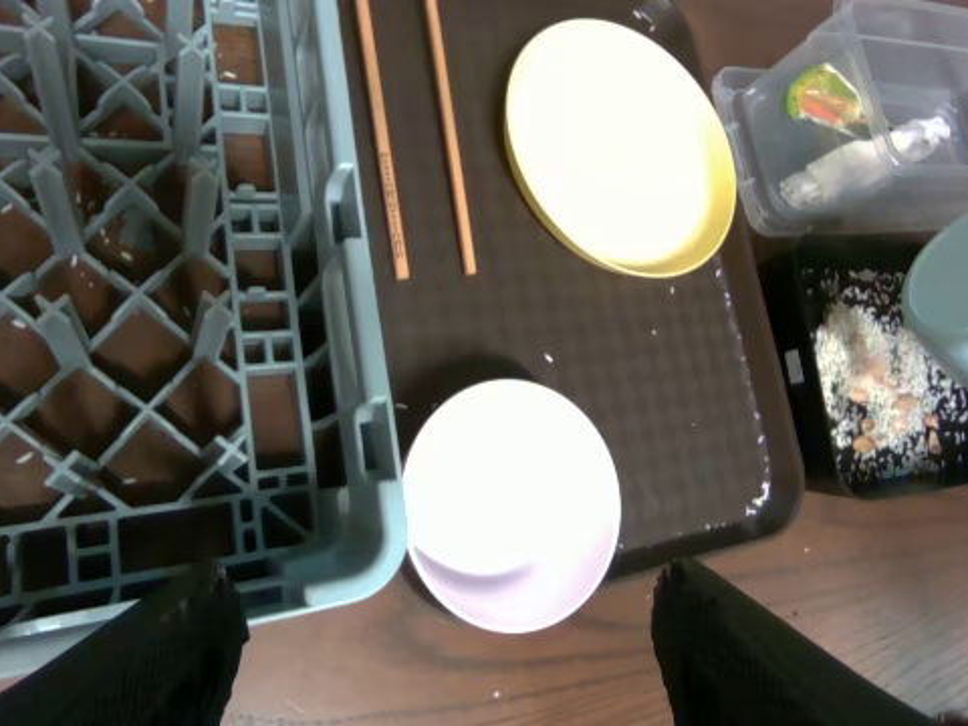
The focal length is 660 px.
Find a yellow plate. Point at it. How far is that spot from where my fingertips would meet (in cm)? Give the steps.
Where the fingertips would meet: pixel (432, 595), depth ≈ 9.5 cm
Yellow plate: pixel (620, 154), depth ≈ 44.3 cm
Forward = object depth − fingertip depth = 44.3 − 9.5 = 34.8 cm
Right of the fingertips ≈ 12.4 cm
Down from the fingertips ≈ -17.6 cm
Straight-line distance = √(forward² + right² + down²) = √(34.8² + 12.4² + (-17.6)²) = 40.9 cm
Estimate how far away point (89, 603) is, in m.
0.270
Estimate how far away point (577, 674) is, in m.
0.363
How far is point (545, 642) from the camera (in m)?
0.359
